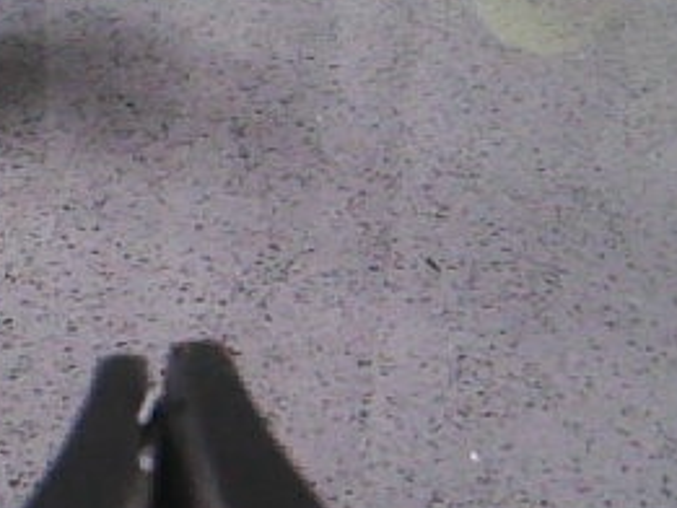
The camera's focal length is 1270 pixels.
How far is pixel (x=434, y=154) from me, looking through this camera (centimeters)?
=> about 45.8 centimeters
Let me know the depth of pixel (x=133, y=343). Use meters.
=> about 0.361 meters
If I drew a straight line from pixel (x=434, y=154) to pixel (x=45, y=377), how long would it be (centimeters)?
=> about 17.3 centimeters
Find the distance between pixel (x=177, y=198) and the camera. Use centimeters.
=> about 41.1 centimeters
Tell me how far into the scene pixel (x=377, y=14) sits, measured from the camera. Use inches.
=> about 20.7 inches
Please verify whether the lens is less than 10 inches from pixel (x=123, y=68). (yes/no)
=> no
